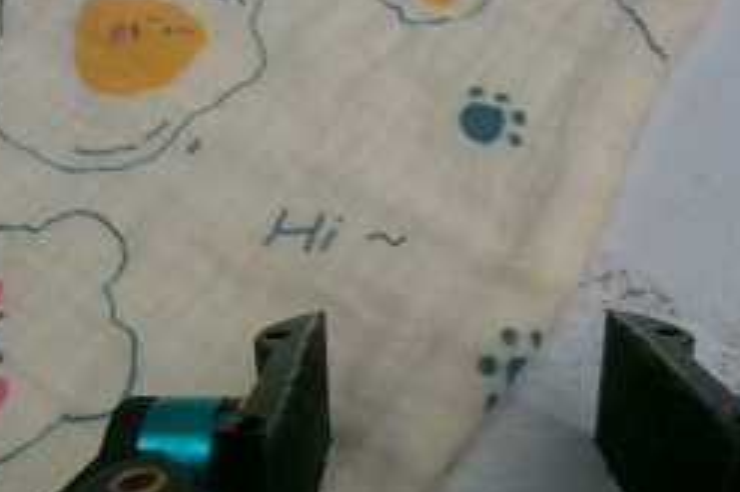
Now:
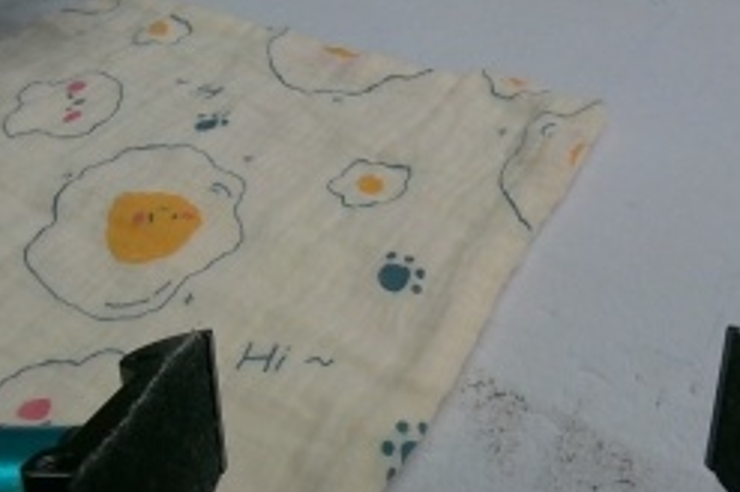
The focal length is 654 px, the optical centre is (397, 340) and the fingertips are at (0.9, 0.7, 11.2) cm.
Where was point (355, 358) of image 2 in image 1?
[436, 236]
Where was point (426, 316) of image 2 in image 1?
[533, 179]
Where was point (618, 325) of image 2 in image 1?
out of view
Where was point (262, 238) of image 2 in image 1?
[292, 63]
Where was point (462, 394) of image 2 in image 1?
[584, 290]
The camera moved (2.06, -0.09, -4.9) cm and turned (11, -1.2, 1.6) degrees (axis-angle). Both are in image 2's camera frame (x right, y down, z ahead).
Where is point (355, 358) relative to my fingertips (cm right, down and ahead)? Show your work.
Same point in image 1: (436, 236)
Lens distortion: small
With the camera's turn undone = (436, 236) rotated by (-11, 1.2, -1.6) degrees = (448, 361)
Disparity in x = 448 - 355 = 93 px
Pixels from centre = 448 - 397 = 51 px
Depth = (focal length · move right - pixels from centre · move ahead) / disparity = (654 · 2.06 - 51 · (-4.9)) / 93 = (1347.24 - (-249.9)) / 93 = 1597.14 / 93 = 17.2 cm
Right of the camera = (x - centre x) · depth / focal length = (355 - 397) · 17.2 / 654 = -1.1 cm
Down from the camera = (y - centre y) · depth / focal length = (358 - 340) · 17.2 / 654 = 0.5 cm
From the fingertips = (right, down, depth) - fingertips = (-1.1, 0.5, 17.2) - (0.9, 0.7, 11.2) = (-2.0, -0.2, 6.0) cm
If I closed now, would that point be between the fingertips? no
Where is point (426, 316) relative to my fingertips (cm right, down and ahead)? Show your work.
Same point in image 1: (533, 179)
Lens distortion: small
With the camera's turn undone = (533, 179) rotated by (-11, 1.2, -1.6) degrees = (541, 303)
Disparity in x = 541 - 426 = 115 px
Pixels from centre = 541 - 397 = 144 px
Depth = (focal length · move right - pixels from centre · move ahead) / disparity = (654 · 2.06 - 144 · (-4.9)) / 115 = (1347.24 - (-705.6)) / 115 = 2052.84 / 115 = 17.9 cm
Right of the camera = (x - centre x) · depth / focal length = (426 - 397) · 17.9 / 654 = 0.8 cm
Down from the camera = (y - centre y) · depth / focal length = (316 - 340) · 17.9 / 654 = -0.7 cm
From the fingertips = (right, down, depth) - fingertips = (0.8, -0.7, 17.9) - (0.9, 0.7, 11.2) = (-0.1, -1.4, 6.7) cm
If I closed now, would that point be between the fingertips? no
